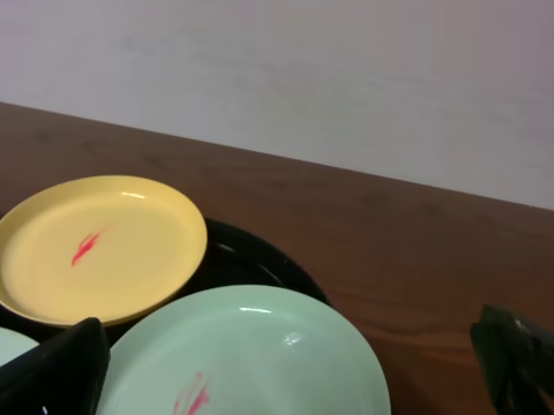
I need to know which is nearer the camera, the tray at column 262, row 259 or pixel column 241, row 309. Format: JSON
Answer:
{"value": "pixel column 241, row 309"}
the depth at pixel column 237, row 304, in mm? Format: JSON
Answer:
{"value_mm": 305}
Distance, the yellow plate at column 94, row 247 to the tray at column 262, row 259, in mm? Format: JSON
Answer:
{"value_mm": 160}
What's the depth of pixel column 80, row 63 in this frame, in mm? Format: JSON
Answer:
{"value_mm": 630}
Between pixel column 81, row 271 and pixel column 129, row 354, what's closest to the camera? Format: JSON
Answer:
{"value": "pixel column 129, row 354"}
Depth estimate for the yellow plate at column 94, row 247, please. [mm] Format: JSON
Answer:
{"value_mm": 351}
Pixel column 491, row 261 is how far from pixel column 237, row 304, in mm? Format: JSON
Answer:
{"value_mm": 315}
